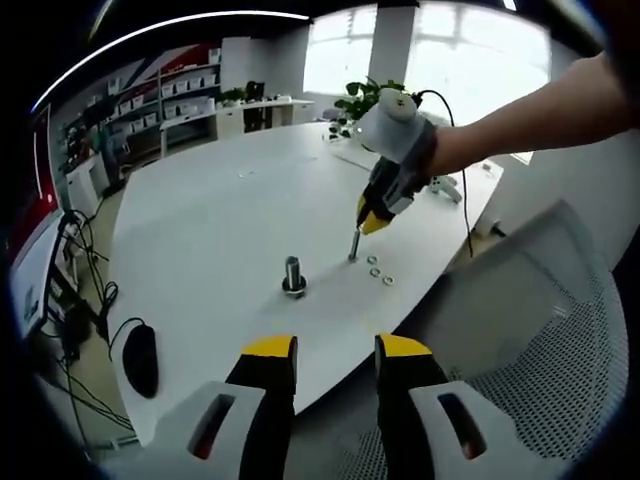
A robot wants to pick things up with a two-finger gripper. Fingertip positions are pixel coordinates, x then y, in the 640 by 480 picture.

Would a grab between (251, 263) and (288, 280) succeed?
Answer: No

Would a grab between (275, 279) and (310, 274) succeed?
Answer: Yes

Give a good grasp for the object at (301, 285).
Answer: [[279, 277], [307, 275]]

